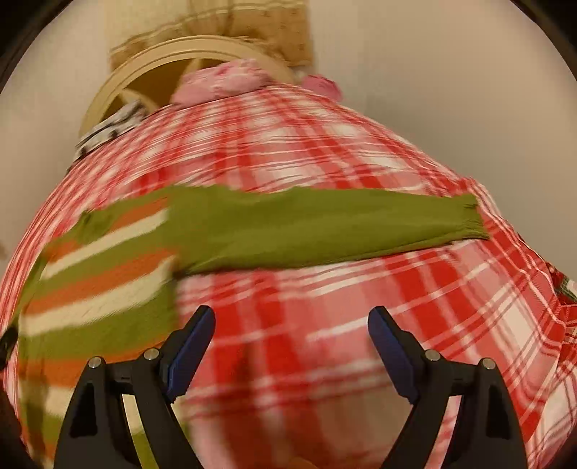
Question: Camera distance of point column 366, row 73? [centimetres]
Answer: 135.9 centimetres

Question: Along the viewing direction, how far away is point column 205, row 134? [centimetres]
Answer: 53.9 centimetres

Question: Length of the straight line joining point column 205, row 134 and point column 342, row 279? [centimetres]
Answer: 57.2 centimetres

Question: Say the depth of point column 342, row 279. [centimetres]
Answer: 19.8 centimetres

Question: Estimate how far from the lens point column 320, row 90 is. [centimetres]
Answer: 124.4 centimetres

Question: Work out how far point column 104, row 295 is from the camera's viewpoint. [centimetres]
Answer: 19.7 centimetres

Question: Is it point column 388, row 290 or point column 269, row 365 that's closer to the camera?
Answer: Point column 269, row 365

